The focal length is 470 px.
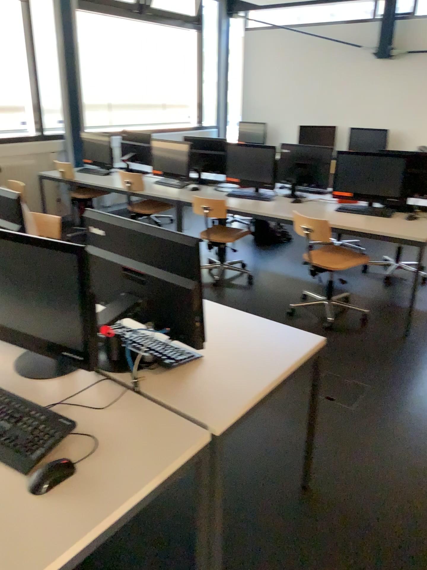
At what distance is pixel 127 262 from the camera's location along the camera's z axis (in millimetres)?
1637

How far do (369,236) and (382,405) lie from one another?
1.37m

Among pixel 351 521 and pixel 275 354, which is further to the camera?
pixel 351 521

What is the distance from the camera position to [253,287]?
4230 mm

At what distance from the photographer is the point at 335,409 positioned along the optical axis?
261cm

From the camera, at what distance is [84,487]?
1.11 meters

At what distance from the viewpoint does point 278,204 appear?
4078 millimetres

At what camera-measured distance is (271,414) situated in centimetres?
256

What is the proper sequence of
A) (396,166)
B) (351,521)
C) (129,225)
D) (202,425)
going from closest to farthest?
(202,425), (129,225), (351,521), (396,166)

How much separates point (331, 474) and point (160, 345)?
1.12 m

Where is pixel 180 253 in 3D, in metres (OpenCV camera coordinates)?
(-0.10, -0.08, 1.49)

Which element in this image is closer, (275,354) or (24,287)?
(24,287)

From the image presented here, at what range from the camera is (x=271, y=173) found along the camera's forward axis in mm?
4578

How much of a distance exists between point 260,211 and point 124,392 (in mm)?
2847

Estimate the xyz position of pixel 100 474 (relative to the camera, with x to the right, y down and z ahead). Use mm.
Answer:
(-273, 474, 1149)

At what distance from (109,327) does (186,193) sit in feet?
10.1

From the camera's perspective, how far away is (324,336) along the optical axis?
11.3 ft

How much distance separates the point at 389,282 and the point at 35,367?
3.30 metres

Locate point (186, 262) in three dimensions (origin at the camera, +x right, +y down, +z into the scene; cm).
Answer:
(-8, -5, 148)

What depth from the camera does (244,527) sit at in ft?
6.11

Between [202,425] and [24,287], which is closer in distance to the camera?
[202,425]

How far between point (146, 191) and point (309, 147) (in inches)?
64.0

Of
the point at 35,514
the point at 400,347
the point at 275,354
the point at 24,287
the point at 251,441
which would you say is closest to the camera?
the point at 35,514
